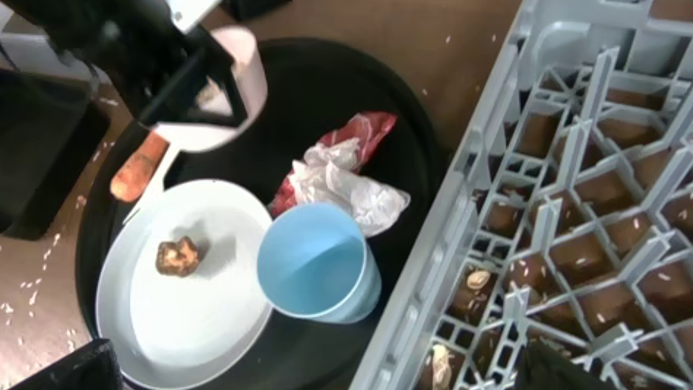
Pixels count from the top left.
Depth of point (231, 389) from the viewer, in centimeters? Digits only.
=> 37.0
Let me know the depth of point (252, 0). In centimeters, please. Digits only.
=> 30.1
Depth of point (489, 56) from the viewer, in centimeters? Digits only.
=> 43.6
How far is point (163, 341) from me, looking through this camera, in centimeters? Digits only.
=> 40.4
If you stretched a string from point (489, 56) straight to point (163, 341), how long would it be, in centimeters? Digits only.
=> 38.4
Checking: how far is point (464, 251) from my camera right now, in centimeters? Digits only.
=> 33.6
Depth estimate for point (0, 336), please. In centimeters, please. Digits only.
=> 46.2
